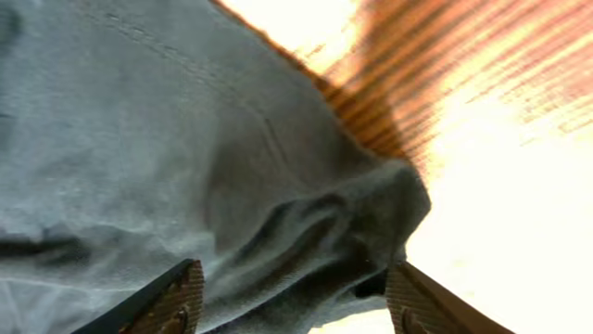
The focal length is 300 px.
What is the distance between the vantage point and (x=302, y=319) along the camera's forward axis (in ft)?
0.440

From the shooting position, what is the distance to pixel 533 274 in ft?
0.354

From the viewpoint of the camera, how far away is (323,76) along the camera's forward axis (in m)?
0.083

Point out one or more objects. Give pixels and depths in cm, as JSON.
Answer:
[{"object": "navy garment", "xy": [277, 204], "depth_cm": 10.4}]

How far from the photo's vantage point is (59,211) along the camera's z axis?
0.398 feet

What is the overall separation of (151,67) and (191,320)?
0.242ft

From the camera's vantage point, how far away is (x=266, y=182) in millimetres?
101

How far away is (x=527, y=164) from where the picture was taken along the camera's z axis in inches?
3.38

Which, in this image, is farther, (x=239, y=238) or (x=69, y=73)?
(x=239, y=238)

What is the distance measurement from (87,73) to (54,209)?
0.066 m

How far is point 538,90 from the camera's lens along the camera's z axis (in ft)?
0.246

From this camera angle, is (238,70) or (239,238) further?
(239,238)

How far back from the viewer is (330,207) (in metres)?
0.104

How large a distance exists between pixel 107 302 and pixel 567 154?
20.2 centimetres

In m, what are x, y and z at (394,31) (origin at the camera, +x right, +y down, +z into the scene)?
(0.025, -0.033, 0.074)

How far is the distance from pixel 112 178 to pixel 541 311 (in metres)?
0.173

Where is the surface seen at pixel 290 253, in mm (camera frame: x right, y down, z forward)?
(-1, 35, 118)
